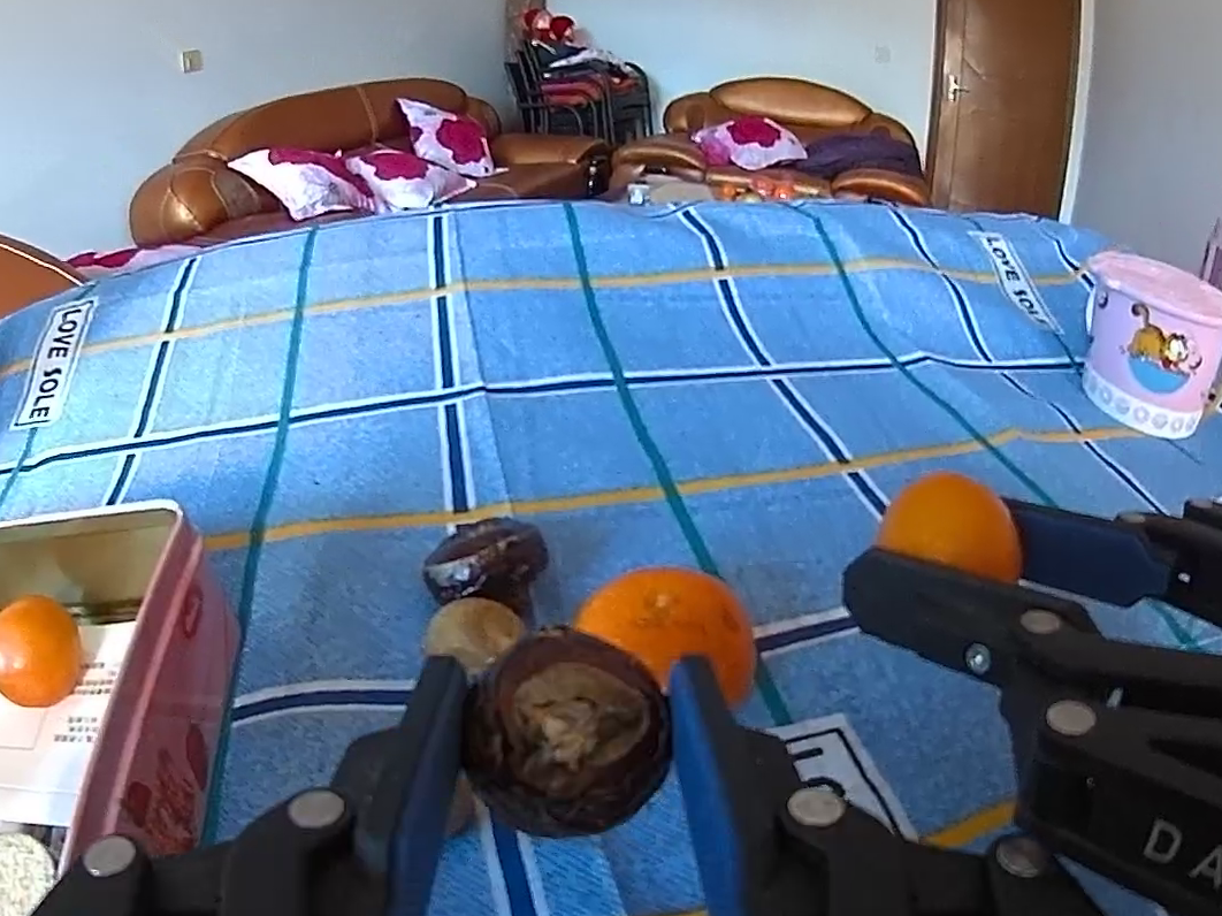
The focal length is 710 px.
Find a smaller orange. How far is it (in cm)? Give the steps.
Location: (666, 617)
Endpoints: (613, 580), (752, 675)
Size in the image = √((752 - 613)² + (675 - 580)²) = 168 px
Physical size ≈ 4.3 cm
Depth = focal length · physical size / size in the image = 710 · 4.3 / 168 = 18.2 cm
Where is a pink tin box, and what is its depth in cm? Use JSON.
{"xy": [1159, 326], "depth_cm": 27.0}
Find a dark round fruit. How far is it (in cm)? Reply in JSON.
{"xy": [564, 753], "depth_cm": 10.4}
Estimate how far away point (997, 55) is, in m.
2.87
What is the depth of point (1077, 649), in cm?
8.3
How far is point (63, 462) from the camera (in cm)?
28.2
